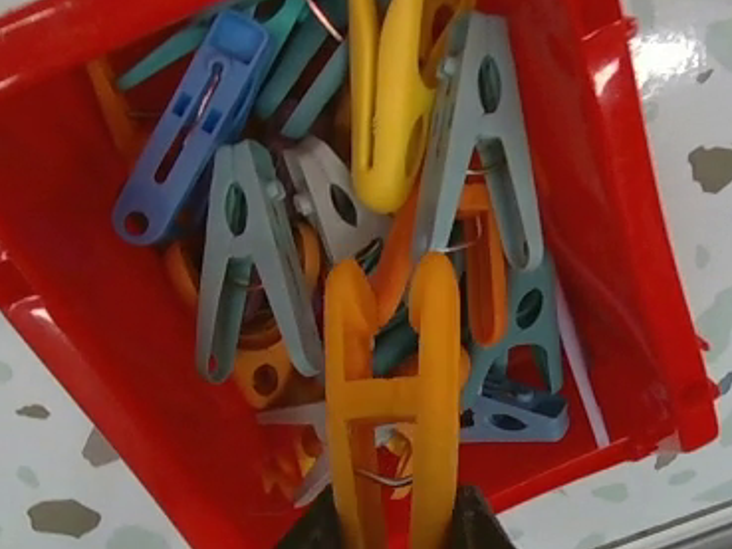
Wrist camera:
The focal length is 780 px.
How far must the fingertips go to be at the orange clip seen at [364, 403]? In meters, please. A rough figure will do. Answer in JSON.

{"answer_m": 0.03}

